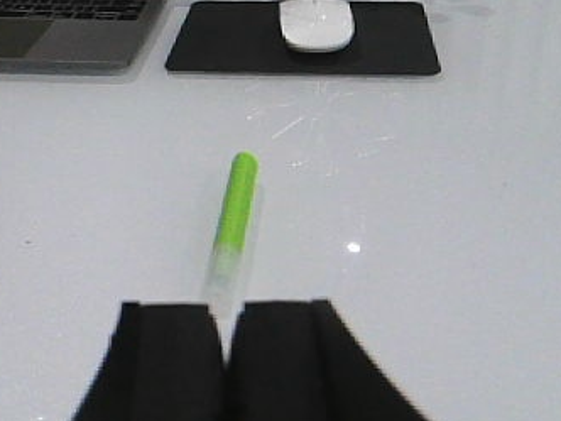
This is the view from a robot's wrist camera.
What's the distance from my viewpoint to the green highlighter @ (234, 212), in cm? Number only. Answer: 43.5
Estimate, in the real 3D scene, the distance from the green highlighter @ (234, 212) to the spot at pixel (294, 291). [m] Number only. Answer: 0.057
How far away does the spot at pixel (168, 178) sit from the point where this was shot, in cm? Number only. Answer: 49.0
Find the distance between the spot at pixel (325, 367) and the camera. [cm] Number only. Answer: 10.3
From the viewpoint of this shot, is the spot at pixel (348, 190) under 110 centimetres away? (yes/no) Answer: yes
